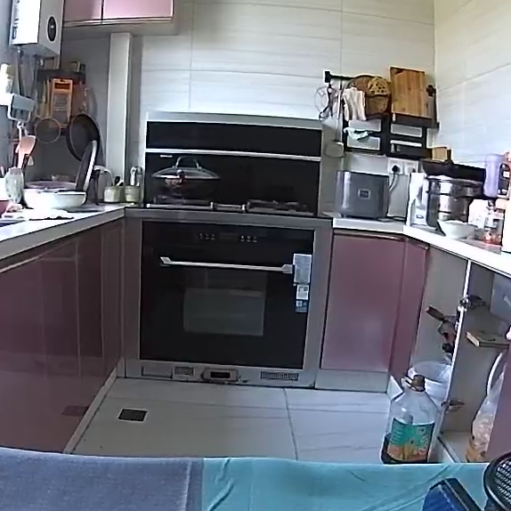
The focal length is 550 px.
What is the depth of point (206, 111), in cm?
274.2
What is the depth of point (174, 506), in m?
0.359
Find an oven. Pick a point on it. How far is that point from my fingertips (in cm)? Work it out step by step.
Where the fingertips would meet: pixel (199, 476), depth: about 13.1 cm
Oven: pixel (227, 301), depth: about 245.1 cm
Forward = object depth - fingertip depth = 245.1 - 13.1 = 232.0 cm
Right of the fingertips: about 12.2 cm
Down from the fingertips: about -17.8 cm
Distance = sqrt(forward^2 + right^2 + down^2) = sqrt(232.0^2 + 12.2^2 + (-17.8)^2) = 233.0 cm
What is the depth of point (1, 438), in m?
1.172
